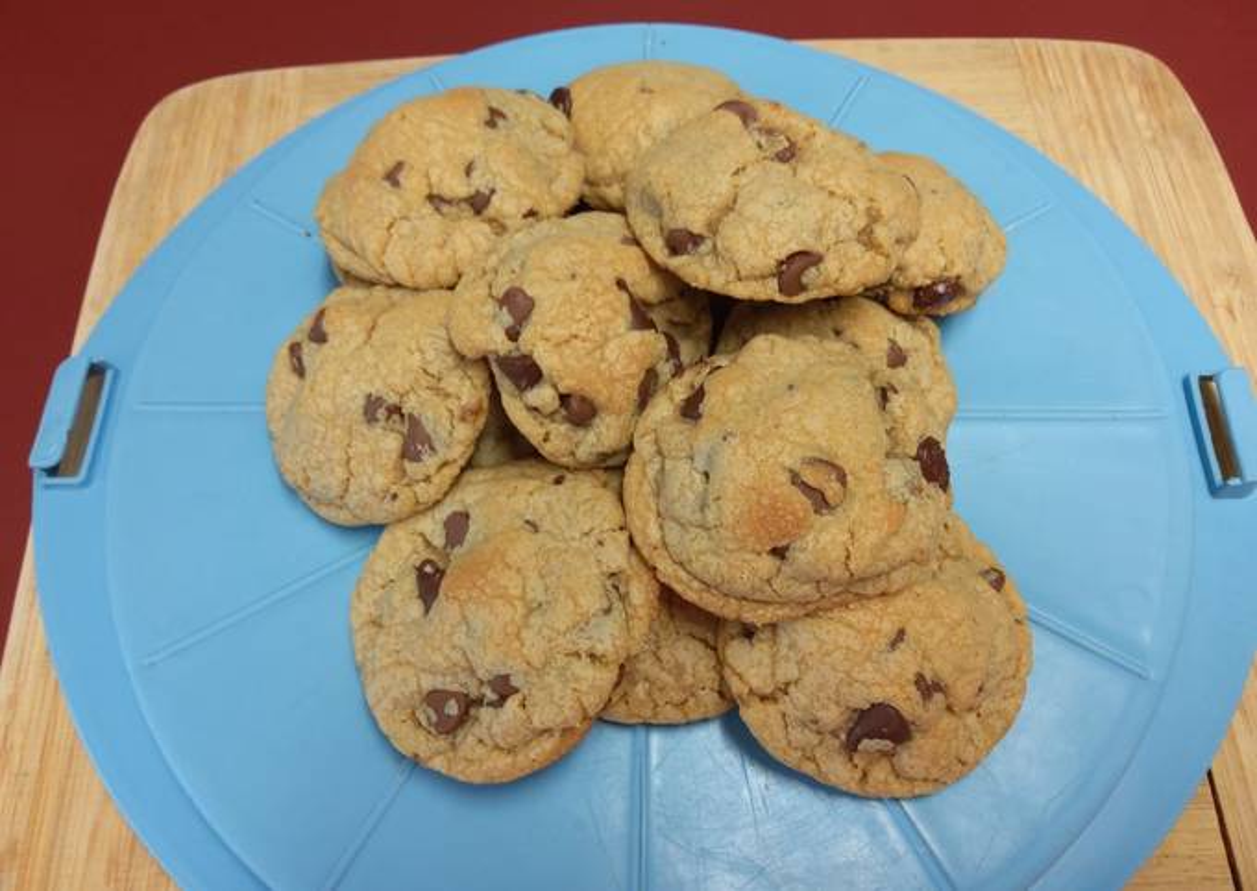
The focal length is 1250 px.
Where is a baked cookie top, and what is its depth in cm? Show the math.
Position in the image: (500, 622)
Opposite edges: (411, 755), (596, 474)
Size in the image = √((596 - 411)² + (755 - 474)²) = 336 px
True size ≈ 7.9 cm
Depth = focal length × true size / size in the image = 1250 × 7.9 / 336 = 29.4 cm
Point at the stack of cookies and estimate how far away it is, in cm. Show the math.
Position in the image: (649, 433)
Opposite edges: (361, 145), (982, 755)
Size in the image = √((982 - 361)² + (755 - 145)²) = 870 px
True size ≈ 20.8 cm
Depth = focal length × true size / size in the image = 1250 × 20.8 / 870 = 29.9 cm
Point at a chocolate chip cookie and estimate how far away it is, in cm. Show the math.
Position in the image: (781, 483)
Opposite edges: (629, 464), (947, 505)
Size in the image = √((947 - 629)² + (505 - 464)²) = 321 px
True size ≈ 7.1 cm
Depth = focal length × true size / size in the image = 1250 × 7.1 / 321 = 27.6 cm
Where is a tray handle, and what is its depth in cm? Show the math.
Position in the image: (71, 420)
Opposite edges: (52, 483), (89, 357)
Size in the image = √((89 - 52)² + (483 - 357)²) = 131 px
True size ≈ 3.8 cm
Depth = focal length × true size / size in the image = 1250 × 3.8 / 131 = 36.3 cm
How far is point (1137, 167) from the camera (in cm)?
45.6
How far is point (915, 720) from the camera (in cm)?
28.7
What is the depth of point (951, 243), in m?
0.323
